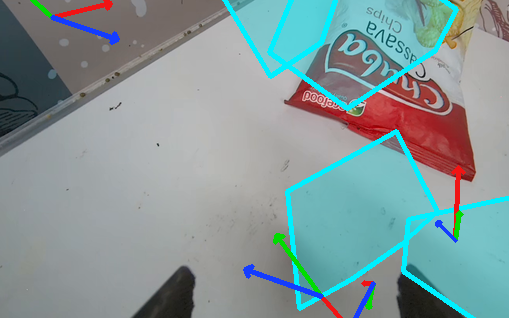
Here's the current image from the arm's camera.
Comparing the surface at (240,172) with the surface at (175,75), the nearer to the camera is the surface at (240,172).
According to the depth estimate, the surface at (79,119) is 26 centimetres from the camera.
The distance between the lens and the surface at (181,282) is 10 centimetres.
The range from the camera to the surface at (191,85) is 28 centimetres.
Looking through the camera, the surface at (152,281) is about 20 centimetres away.
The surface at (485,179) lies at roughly 22 centimetres from the camera.
